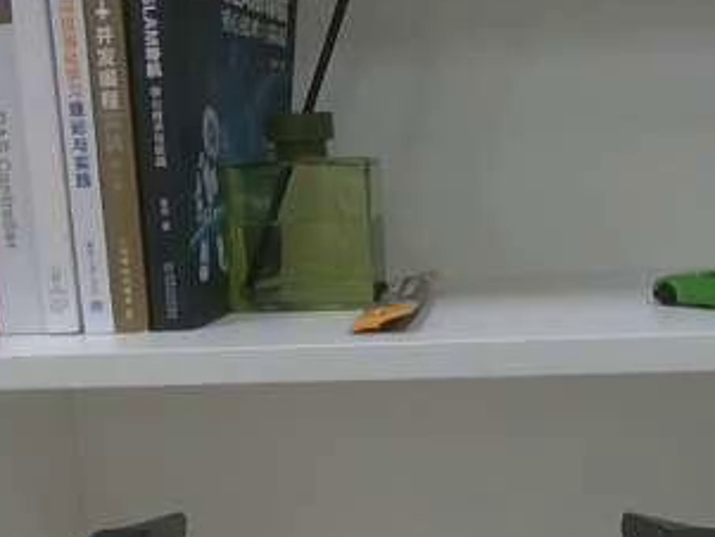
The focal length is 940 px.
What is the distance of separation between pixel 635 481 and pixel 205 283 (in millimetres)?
357

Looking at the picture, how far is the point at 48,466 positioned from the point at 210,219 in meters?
0.264

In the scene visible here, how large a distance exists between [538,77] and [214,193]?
25.0 cm

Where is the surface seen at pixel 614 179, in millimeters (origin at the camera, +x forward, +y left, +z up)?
(654, -178, 62)

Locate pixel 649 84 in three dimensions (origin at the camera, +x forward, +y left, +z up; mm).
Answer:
(644, -199, 125)

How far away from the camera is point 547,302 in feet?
1.784

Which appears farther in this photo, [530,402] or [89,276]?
[530,402]

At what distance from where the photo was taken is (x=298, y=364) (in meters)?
0.448

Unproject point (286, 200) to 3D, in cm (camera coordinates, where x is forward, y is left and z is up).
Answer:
(55.4, 4.3, 3.9)

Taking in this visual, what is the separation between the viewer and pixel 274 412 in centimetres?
70.3

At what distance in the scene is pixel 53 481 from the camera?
67.8cm

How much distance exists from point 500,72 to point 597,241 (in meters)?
0.136

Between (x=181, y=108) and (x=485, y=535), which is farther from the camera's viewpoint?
(x=485, y=535)

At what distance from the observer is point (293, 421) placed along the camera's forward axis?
2.301 ft

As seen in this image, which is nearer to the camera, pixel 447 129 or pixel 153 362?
pixel 153 362

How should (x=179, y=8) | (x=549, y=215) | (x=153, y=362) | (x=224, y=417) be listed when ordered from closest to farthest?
(x=153, y=362) < (x=179, y=8) < (x=549, y=215) < (x=224, y=417)

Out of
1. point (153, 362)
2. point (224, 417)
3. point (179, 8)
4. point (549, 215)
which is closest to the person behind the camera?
point (153, 362)

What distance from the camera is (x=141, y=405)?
71.4 cm

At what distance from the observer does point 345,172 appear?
546 millimetres

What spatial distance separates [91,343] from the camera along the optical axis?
487mm

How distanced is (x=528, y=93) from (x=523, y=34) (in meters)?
0.040

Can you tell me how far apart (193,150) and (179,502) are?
32.4cm

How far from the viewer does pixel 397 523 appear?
2.298 ft
